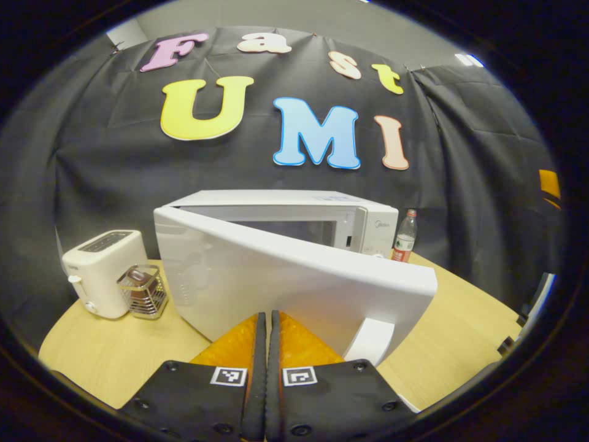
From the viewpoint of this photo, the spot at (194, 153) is 56 cm away.
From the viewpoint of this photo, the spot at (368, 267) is 11 cm away.
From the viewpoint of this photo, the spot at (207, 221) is 20 cm away.
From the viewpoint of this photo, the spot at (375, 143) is 77 cm away.
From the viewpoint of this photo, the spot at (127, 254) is 34 cm away.
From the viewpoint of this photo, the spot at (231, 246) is 16 cm away.
